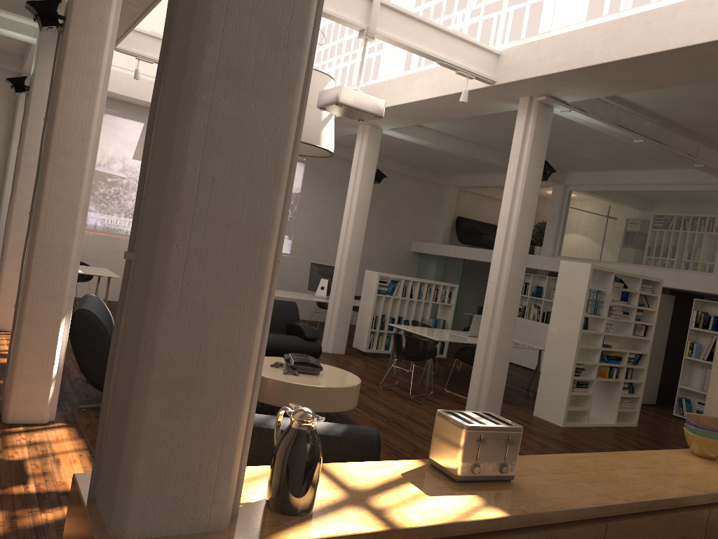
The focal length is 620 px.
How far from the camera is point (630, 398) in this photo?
1138 cm

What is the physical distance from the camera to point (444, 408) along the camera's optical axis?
1003 centimetres

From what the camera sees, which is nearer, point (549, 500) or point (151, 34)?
point (549, 500)

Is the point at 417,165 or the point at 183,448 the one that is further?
the point at 417,165

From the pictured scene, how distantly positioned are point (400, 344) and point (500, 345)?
1.88m

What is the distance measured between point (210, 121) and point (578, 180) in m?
15.8

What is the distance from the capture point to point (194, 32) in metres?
1.98

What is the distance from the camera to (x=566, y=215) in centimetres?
1673

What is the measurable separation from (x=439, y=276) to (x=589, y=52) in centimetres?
1249

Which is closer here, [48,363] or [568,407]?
[48,363]

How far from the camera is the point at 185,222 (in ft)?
6.56

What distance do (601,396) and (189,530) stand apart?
10.4m

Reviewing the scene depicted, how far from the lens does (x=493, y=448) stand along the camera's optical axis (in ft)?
10.4

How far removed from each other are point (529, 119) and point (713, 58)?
2.87 metres

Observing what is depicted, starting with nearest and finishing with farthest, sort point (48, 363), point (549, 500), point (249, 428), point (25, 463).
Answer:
1. point (249, 428)
2. point (549, 500)
3. point (25, 463)
4. point (48, 363)

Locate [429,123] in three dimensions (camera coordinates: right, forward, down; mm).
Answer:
(1558, 13746, -3216)

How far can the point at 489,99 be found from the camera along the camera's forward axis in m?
9.89

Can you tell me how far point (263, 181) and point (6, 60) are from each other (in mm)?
14574

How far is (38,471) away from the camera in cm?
514

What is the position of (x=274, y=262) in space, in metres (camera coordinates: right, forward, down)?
(-0.31, 2.25, -0.03)

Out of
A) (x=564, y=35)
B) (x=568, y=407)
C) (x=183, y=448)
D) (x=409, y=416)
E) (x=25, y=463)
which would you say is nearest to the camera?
(x=183, y=448)

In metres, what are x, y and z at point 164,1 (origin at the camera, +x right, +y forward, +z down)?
(-4.93, 15.76, -6.80)

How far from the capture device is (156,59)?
11084mm
